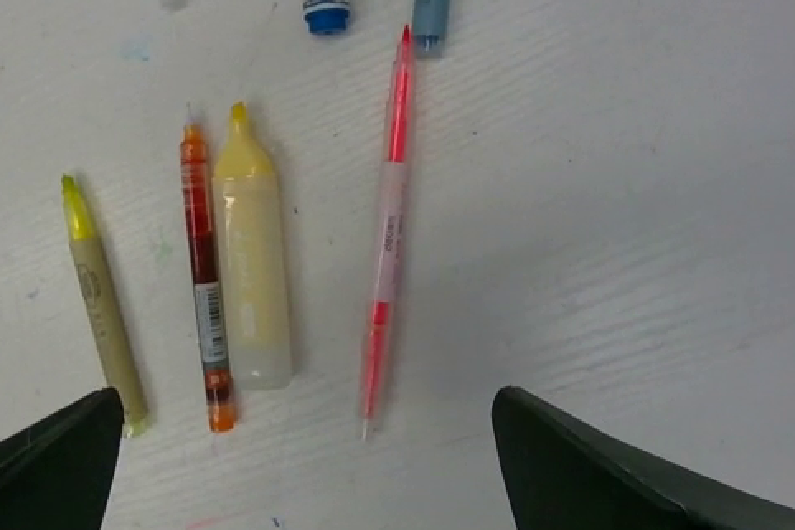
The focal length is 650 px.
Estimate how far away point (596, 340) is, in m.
0.22
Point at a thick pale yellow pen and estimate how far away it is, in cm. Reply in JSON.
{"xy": [253, 256], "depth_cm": 23.8}
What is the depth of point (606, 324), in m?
0.22
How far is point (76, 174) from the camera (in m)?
0.26
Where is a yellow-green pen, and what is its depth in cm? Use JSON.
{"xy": [104, 307], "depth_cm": 25.3}
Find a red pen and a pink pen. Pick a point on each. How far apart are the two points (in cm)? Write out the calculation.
Red pen: pixel (205, 279), depth ≈ 24.4 cm
Pink pen: pixel (386, 231), depth ≈ 23.3 cm
Gap in the image plane ≈ 6.9 cm
Depth gap = 24.4 − 23.3 = 1.1 cm
Total distance = √(gap in the image plane² + depth gap²) = √(6.9² + 1.1²) = 7.0 cm
